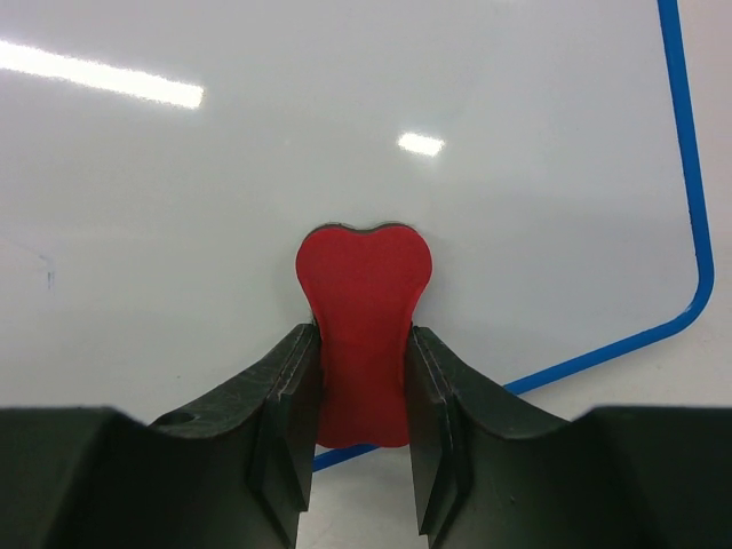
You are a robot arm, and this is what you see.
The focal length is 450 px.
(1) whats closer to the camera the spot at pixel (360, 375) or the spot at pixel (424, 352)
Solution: The spot at pixel (424, 352)
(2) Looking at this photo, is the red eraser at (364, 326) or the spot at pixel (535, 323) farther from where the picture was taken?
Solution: The spot at pixel (535, 323)
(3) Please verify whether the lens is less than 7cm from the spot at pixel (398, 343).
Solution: No
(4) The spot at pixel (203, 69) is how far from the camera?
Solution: 13.8cm
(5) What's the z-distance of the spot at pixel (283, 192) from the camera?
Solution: 14.7cm
